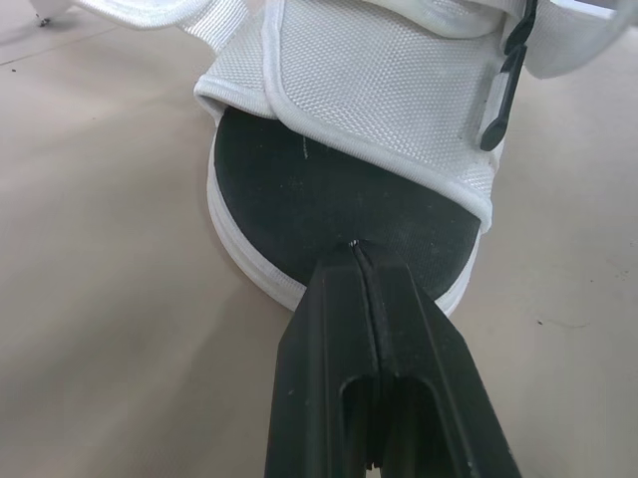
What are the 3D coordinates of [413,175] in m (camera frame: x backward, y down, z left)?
(-0.112, -0.018, -0.026)

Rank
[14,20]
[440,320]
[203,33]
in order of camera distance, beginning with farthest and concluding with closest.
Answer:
1. [14,20]
2. [203,33]
3. [440,320]

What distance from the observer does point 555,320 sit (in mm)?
120

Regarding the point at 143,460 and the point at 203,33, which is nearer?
the point at 143,460

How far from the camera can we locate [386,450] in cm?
6.2

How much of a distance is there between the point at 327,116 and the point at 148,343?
0.078 meters

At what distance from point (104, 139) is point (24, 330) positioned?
0.285 ft

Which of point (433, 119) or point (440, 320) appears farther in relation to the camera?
point (433, 119)

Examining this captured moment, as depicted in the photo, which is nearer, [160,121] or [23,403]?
[23,403]

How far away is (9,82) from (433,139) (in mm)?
195

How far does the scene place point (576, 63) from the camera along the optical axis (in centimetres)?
12.1

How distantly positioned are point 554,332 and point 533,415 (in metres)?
0.030

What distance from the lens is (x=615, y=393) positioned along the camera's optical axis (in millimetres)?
105

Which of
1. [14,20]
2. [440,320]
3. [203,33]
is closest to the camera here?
[440,320]

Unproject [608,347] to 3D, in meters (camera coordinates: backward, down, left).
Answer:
(-0.116, 0.033, -0.086)

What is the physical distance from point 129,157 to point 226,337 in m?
0.089

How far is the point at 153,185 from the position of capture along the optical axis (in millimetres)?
138

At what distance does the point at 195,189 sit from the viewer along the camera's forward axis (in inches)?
5.39

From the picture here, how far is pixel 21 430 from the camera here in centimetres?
8.2

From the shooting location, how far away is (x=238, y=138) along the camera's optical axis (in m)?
0.121

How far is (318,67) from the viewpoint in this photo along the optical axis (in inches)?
4.62

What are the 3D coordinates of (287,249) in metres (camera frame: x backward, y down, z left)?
(-0.104, 0.003, 0.009)

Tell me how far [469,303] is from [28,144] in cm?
16.9
